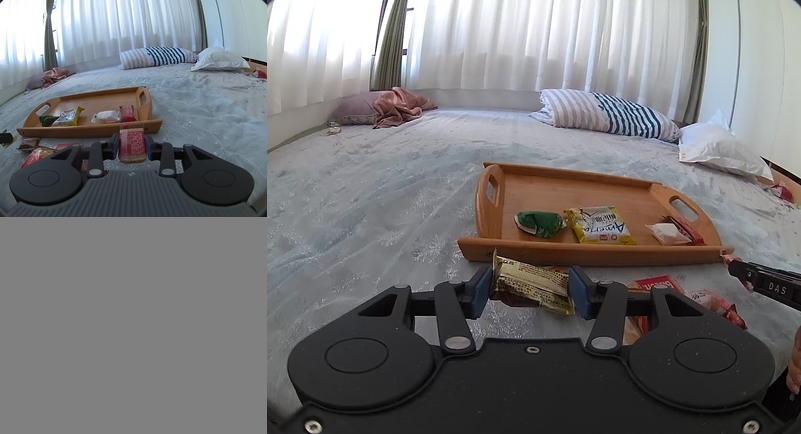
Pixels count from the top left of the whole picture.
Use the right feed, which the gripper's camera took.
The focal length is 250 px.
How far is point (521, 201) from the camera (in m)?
0.371
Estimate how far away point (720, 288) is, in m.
0.239
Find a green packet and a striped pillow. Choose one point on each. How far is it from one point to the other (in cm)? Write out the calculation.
Green packet: pixel (539, 223), depth: about 28.5 cm
Striped pillow: pixel (608, 116), depth: about 126.8 cm
Offset across the image: about 67.4 cm
Depth offset = 126.8 - 28.5 = 98.3 cm
Distance = sqrt(offset across the image^2 + depth offset^2) = sqrt(67.4^2 + 98.3^2) = 119.2 cm
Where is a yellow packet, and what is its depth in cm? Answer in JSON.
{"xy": [599, 224], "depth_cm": 30.7}
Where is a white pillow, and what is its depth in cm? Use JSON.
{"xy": [717, 147], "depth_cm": 87.4}
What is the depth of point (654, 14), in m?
1.300
